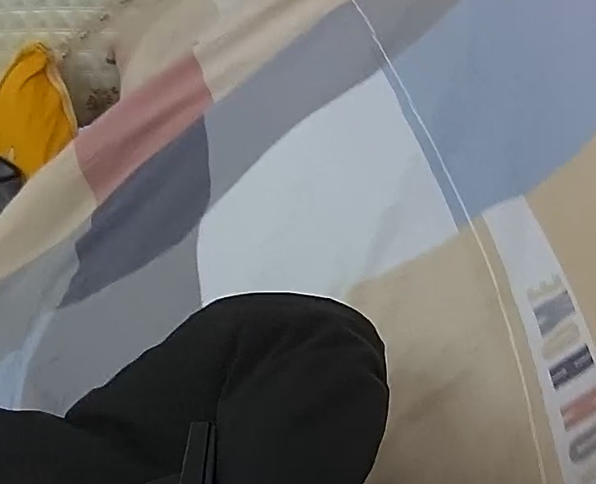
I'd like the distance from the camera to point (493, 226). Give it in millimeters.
239 mm.

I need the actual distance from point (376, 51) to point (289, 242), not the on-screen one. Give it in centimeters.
17.4 cm.

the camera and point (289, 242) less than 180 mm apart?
No.

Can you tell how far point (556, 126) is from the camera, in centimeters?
24.8 cm.

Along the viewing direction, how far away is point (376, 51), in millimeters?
370 mm.

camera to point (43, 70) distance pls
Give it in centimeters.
79.3 cm.

